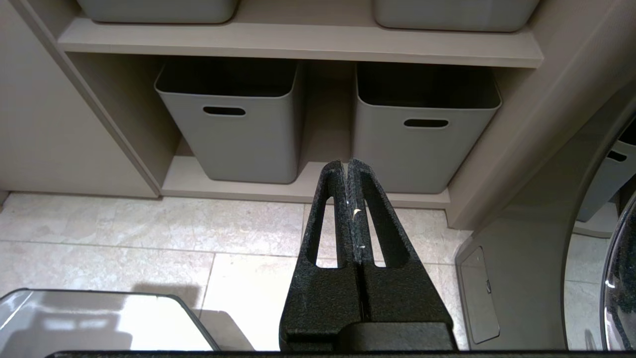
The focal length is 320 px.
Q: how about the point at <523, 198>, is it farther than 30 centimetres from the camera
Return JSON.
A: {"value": true}
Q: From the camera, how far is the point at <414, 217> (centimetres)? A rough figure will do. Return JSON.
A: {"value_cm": 80}
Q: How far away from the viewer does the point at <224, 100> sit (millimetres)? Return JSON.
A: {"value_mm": 561}
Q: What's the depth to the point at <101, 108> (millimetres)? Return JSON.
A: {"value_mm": 559}
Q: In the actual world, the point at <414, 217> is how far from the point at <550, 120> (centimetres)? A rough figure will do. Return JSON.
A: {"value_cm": 39}
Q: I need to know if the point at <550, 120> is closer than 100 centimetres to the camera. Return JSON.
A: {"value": true}
